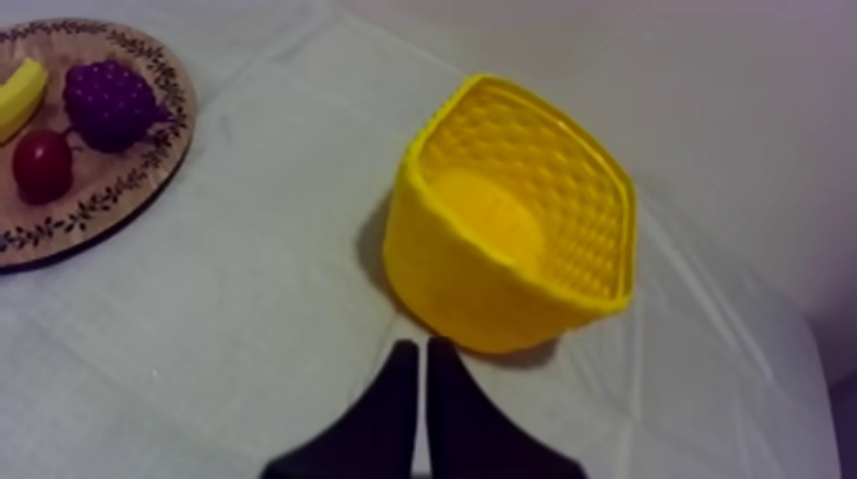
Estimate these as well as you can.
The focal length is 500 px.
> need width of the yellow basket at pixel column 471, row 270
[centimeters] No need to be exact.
16 centimeters
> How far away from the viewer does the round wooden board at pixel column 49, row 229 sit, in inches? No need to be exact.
10 inches
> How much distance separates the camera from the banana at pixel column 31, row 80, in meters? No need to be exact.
0.28 meters
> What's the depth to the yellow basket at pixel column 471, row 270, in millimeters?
289 millimeters
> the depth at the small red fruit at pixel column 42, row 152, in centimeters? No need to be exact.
25 centimeters
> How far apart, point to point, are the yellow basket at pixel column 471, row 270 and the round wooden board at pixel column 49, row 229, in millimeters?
279 millimeters
